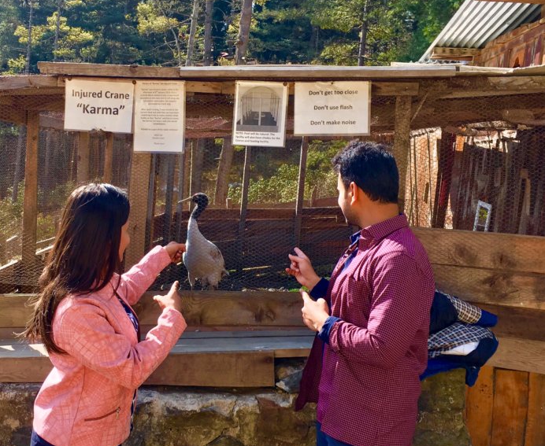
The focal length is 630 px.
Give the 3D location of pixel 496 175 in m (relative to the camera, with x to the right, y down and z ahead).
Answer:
(2.46, -0.53, 7.11)

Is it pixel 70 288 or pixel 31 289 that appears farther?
pixel 31 289

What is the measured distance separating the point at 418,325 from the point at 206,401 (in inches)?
59.7

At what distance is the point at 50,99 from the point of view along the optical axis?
409 centimetres

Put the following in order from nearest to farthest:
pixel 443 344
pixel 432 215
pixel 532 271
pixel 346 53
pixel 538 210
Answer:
1. pixel 443 344
2. pixel 532 271
3. pixel 538 210
4. pixel 432 215
5. pixel 346 53

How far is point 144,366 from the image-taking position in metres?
2.13

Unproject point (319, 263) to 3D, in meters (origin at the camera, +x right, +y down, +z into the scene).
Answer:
(0.57, 0.50, 7.80)

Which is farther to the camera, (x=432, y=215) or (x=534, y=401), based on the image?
(x=432, y=215)

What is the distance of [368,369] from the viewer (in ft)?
7.26

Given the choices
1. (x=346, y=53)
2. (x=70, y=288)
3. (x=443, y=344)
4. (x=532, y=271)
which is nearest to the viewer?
(x=70, y=288)

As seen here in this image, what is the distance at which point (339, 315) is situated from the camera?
91.5 inches

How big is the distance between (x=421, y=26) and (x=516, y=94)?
16.1 metres

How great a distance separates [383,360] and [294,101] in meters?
2.20

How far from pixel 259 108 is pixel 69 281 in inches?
73.1

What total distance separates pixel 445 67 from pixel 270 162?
16.4ft

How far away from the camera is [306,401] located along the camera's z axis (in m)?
2.61

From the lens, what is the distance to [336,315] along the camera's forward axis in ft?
7.69

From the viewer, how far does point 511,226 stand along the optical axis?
498 cm

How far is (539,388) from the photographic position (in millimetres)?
3962

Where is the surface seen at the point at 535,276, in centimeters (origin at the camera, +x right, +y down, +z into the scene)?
(147, 30, 361)

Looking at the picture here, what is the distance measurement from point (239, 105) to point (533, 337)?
219 centimetres

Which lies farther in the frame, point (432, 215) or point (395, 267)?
point (432, 215)

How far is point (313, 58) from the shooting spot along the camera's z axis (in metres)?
25.2
